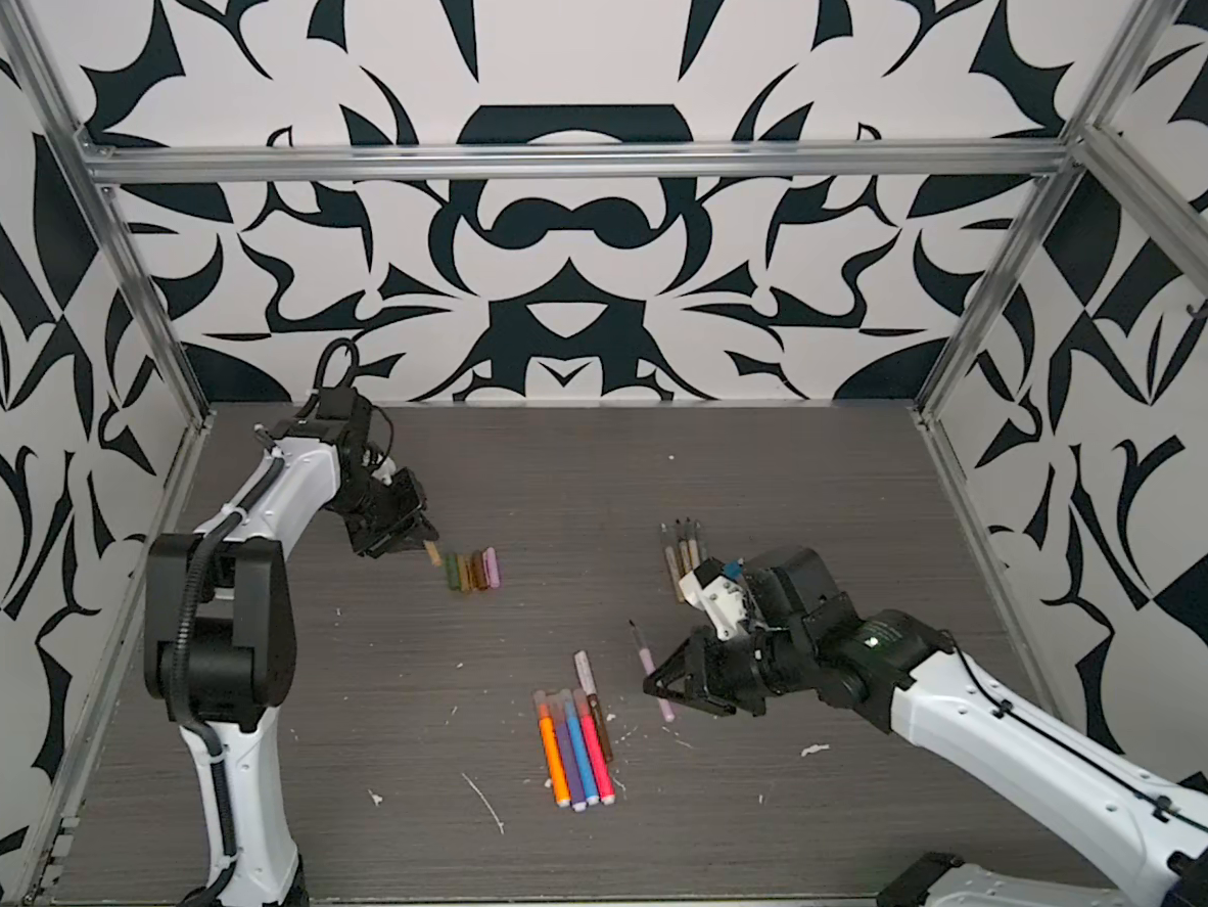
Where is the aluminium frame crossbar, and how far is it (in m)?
(433, 161), 0.972 m
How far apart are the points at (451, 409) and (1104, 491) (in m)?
0.891
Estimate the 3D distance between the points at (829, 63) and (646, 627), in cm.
69.1
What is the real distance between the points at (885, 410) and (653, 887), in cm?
82.9
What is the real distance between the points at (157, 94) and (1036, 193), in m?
1.079
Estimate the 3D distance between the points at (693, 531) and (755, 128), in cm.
51.5
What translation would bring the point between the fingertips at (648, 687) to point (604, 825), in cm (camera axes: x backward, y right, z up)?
-5.2, -4.0, -16.2
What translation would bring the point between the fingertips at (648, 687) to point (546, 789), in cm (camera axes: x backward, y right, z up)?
-7.2, -10.2, -13.2
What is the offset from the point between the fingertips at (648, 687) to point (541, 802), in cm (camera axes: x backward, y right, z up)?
-6.4, -10.8, -14.2
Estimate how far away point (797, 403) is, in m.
1.270
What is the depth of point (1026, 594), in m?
1.042
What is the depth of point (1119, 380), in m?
0.884
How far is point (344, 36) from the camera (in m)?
0.855
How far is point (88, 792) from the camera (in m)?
0.875
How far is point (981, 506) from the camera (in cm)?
116.2
